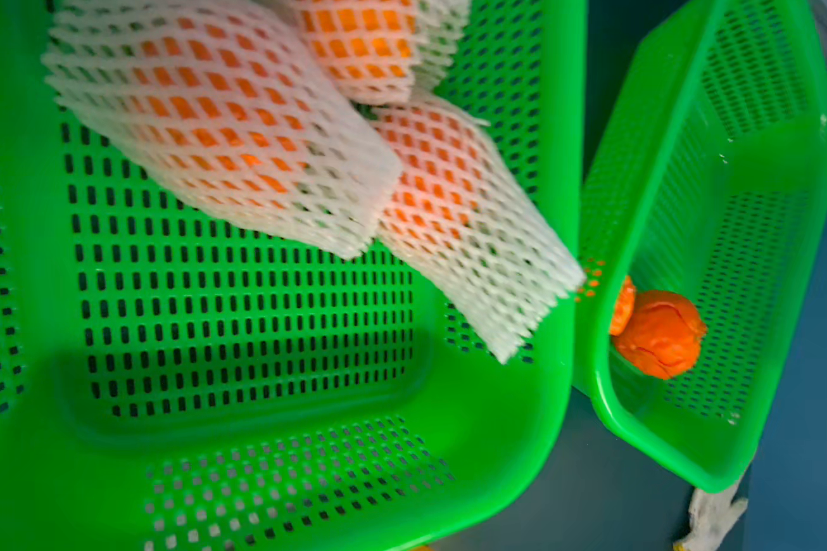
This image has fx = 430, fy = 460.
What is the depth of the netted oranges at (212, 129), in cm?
16.4
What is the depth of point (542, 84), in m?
0.21
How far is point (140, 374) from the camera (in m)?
0.20
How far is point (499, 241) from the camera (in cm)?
20.3
